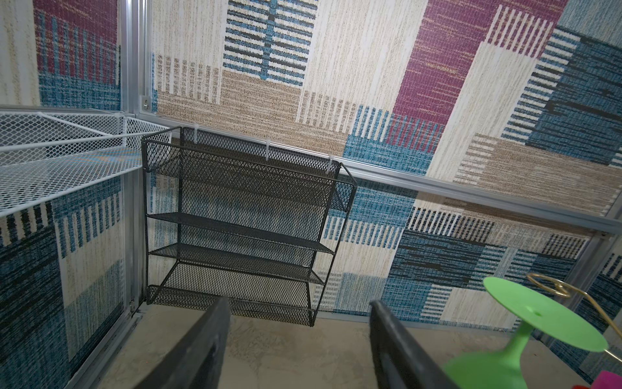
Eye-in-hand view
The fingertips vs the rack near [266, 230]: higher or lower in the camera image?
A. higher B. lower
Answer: B. lower
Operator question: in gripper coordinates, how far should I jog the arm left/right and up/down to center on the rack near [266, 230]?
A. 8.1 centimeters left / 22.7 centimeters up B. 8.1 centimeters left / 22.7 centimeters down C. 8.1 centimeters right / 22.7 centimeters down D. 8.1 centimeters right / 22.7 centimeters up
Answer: B. 8.1 centimeters left / 22.7 centimeters down
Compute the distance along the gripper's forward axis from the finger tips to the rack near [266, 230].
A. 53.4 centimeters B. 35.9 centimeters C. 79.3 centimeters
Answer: B. 35.9 centimeters
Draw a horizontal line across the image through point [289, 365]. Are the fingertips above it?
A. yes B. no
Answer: A. yes
